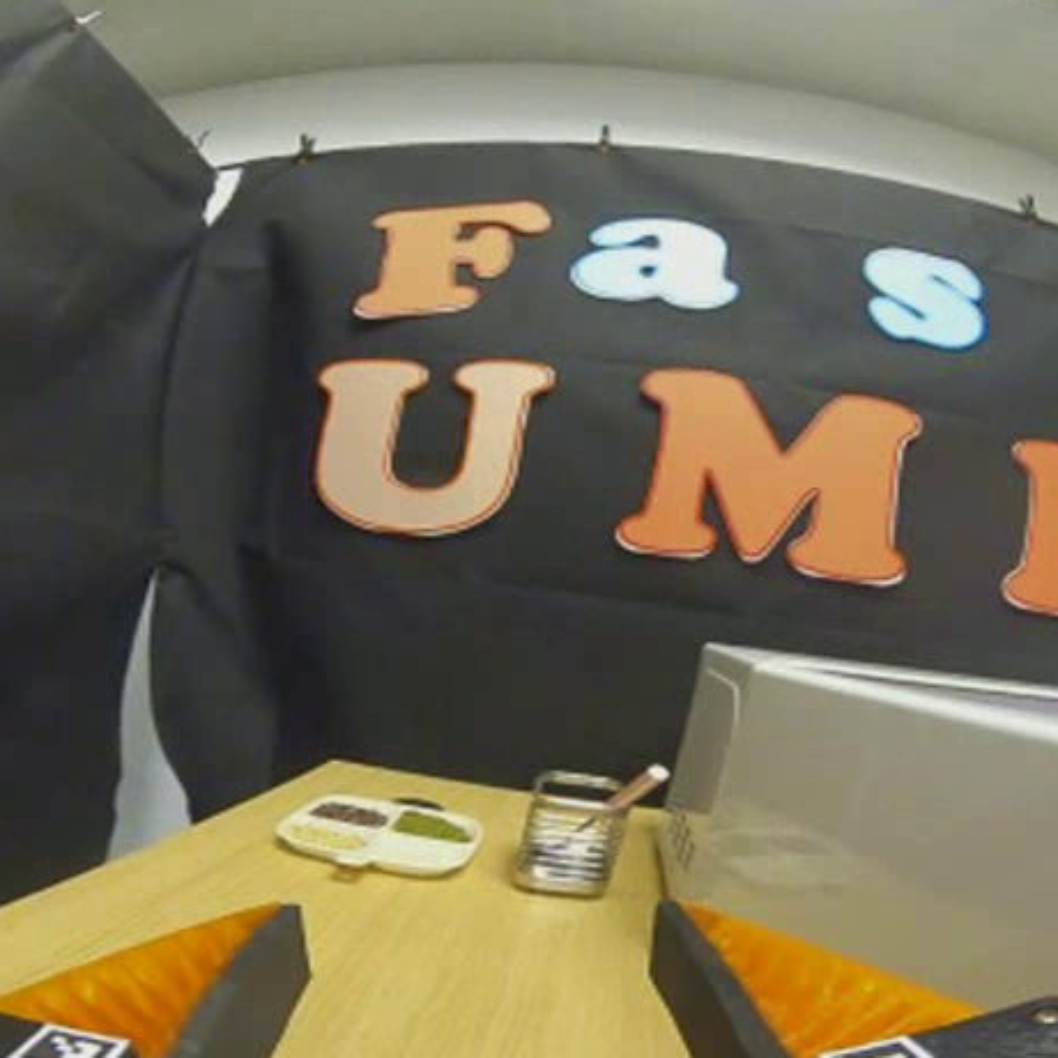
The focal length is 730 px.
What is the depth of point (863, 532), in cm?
79.9
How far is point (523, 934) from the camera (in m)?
0.474
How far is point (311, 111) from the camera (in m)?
1.089
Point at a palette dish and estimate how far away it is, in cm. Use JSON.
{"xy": [408, 838], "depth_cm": 62.5}
